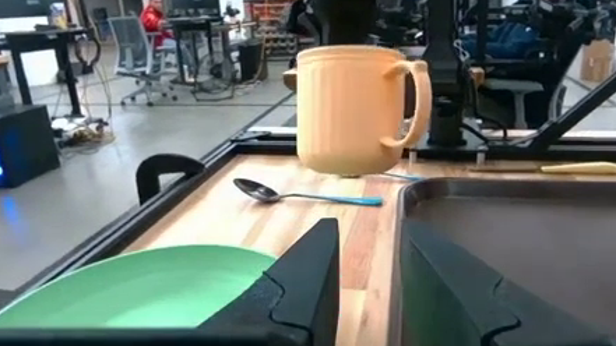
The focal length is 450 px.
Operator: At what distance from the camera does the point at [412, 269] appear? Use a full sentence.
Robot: The point at [412, 269] has a depth from the camera of 0.094 m.
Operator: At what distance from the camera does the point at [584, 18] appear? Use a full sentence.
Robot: The point at [584, 18] has a depth from the camera of 1.561 m.
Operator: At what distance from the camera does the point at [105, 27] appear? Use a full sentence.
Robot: The point at [105, 27] has a depth from the camera of 5.387 m.
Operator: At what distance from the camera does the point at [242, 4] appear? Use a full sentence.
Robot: The point at [242, 4] has a depth from the camera of 5.410 m.
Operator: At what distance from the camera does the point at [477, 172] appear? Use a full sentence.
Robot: The point at [477, 172] has a depth from the camera of 0.673 m.
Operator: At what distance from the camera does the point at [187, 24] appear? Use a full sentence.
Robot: The point at [187, 24] has a depth from the camera of 5.182 m.
